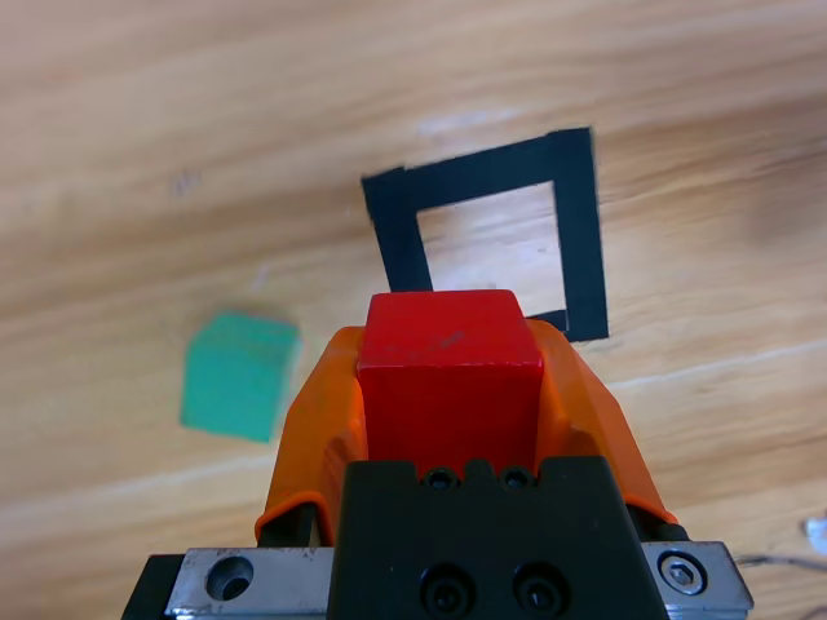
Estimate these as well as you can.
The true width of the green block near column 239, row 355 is 0.042 m.
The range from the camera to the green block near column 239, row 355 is 0.211 m.
